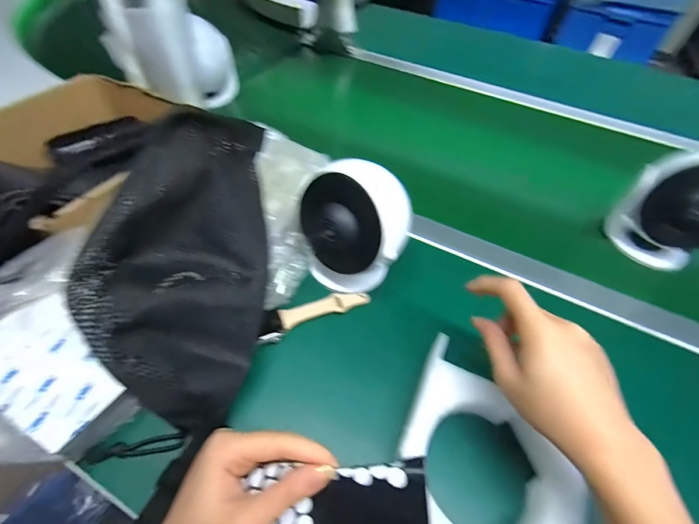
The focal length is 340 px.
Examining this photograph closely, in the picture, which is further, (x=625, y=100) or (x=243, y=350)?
(x=625, y=100)

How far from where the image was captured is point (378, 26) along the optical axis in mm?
1083

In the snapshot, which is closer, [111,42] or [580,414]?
[580,414]

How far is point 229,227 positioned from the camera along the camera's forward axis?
0.296 m

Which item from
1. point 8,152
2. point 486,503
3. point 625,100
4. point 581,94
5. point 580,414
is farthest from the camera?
point 581,94

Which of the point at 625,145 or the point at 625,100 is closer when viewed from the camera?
the point at 625,145

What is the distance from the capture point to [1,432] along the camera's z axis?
238 millimetres

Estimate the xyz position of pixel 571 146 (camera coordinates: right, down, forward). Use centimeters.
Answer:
(31.0, -16.1, 47.2)

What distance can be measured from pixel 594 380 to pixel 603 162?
365mm

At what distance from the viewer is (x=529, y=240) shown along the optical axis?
1.641ft

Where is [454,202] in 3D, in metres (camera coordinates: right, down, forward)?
(0.180, -0.103, 0.580)

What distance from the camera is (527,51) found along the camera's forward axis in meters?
1.009

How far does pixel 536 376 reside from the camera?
0.201m

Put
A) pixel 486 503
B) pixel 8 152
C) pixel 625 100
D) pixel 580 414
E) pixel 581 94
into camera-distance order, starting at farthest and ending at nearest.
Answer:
pixel 581 94
pixel 625 100
pixel 8 152
pixel 486 503
pixel 580 414

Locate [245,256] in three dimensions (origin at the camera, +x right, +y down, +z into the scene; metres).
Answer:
(-0.092, -0.005, 0.300)

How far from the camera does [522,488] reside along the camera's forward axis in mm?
262

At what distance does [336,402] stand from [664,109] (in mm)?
1019

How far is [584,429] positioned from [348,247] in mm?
204

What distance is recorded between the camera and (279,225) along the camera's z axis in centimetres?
34.1

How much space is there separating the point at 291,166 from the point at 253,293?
0.183 metres

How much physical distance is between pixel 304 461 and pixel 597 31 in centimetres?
206.6

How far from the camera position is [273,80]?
2.832ft

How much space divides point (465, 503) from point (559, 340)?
0.176 metres
